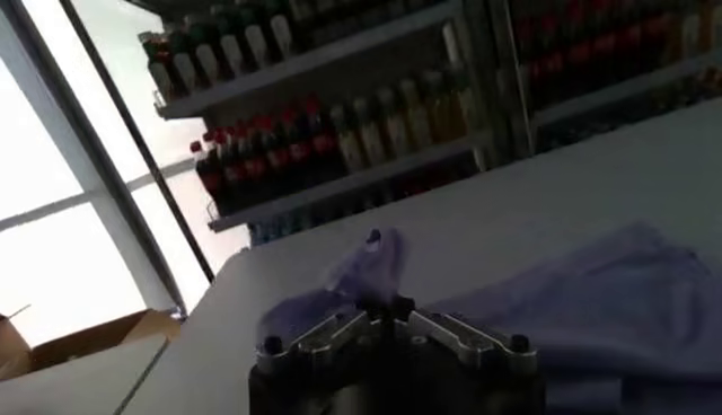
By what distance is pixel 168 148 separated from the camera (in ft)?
5.40

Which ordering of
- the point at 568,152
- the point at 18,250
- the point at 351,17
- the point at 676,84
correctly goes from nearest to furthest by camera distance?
the point at 568,152, the point at 351,17, the point at 676,84, the point at 18,250

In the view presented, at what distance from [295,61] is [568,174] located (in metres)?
0.79

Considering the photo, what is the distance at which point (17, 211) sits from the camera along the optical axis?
72.30 inches

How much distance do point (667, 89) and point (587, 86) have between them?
0.46 meters

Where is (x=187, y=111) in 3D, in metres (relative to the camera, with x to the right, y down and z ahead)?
(-0.511, -0.289, 1.065)

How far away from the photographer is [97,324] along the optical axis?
2081 millimetres

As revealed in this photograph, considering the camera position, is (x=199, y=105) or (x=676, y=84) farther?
(x=676, y=84)

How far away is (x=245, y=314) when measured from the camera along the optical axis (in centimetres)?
43.0

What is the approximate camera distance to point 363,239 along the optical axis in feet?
1.67

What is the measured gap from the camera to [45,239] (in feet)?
6.23

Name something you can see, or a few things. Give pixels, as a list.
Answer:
- shirt (598, 302)

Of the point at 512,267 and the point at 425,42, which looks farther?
the point at 425,42

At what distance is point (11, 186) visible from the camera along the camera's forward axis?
1.79 m

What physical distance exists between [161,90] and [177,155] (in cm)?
65.7

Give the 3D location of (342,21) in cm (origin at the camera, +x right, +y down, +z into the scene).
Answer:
(-6.0, -51.8, 101.1)

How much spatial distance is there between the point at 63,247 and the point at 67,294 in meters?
0.29

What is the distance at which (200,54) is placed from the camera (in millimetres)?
1024
